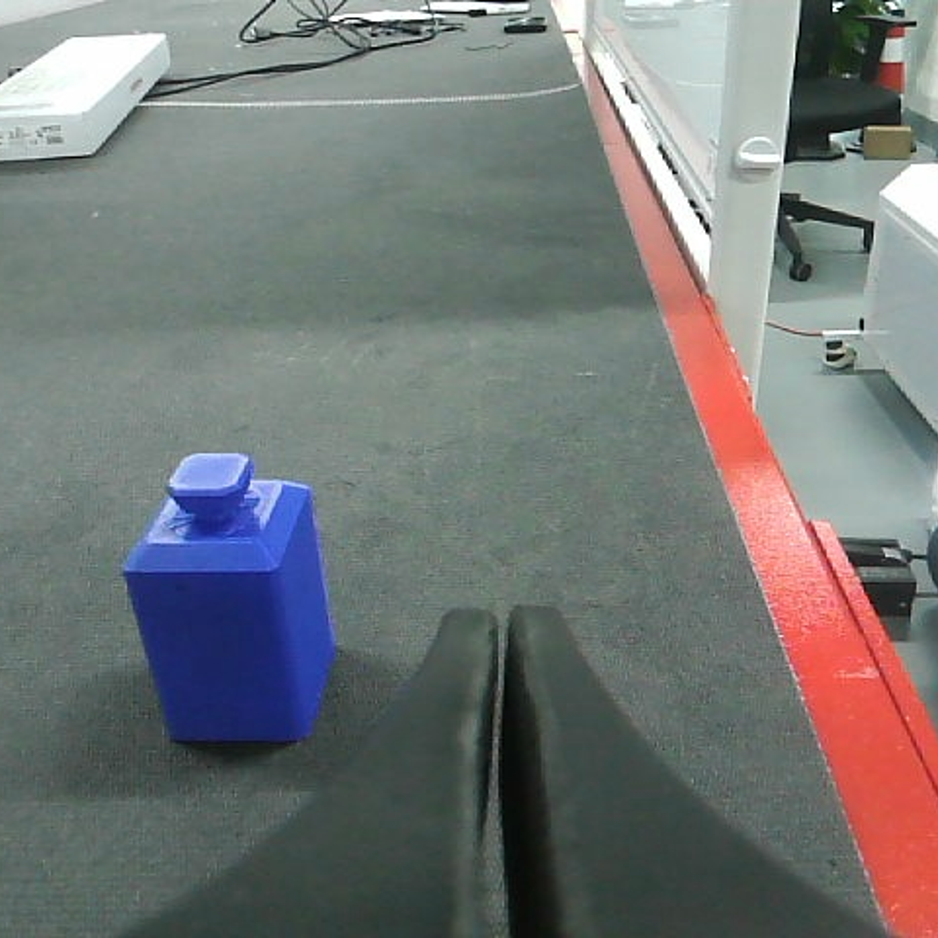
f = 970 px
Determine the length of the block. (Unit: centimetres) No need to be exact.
9
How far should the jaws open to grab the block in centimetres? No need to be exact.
6
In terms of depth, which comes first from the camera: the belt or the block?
block
